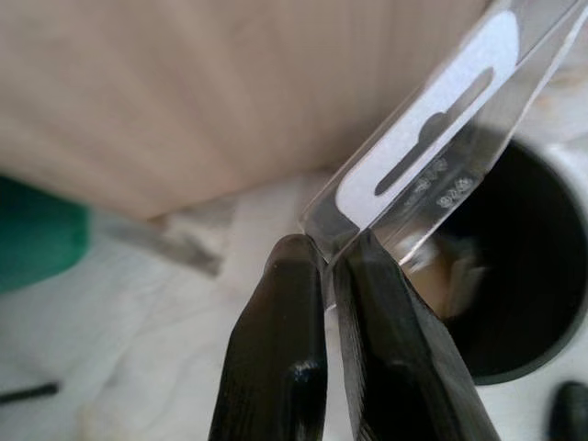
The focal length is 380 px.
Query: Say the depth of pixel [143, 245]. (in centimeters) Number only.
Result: 81.8
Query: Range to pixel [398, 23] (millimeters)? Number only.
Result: 393
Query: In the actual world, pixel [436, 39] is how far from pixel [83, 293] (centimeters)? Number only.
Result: 83.0
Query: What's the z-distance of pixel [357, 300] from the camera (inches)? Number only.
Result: 2.6
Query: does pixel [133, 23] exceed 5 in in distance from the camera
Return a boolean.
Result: true
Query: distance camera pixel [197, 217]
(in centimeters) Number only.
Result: 81.4
